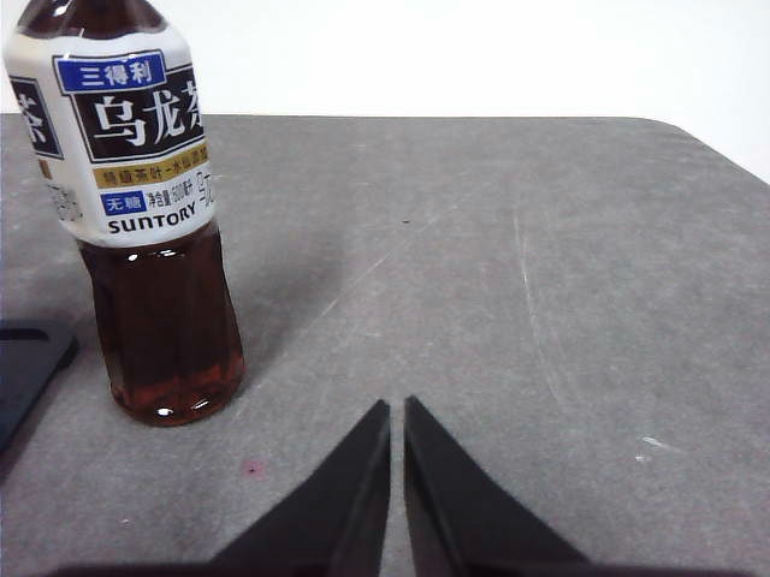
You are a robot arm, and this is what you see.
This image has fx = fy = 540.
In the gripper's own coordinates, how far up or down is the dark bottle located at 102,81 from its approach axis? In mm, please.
71 up
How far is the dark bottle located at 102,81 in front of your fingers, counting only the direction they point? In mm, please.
83
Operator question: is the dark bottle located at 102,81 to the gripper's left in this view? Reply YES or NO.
YES
